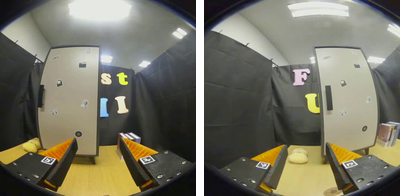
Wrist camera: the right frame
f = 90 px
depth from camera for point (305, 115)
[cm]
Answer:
roughly 89.7 cm
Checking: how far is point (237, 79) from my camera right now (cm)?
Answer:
roughly 59.9 cm
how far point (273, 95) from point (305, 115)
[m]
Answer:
roughly 0.440 m
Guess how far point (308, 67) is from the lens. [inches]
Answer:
roughly 38.6 in
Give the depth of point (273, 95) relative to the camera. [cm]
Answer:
roughly 97.0 cm
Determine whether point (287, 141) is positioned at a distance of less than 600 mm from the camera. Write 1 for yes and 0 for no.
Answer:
0
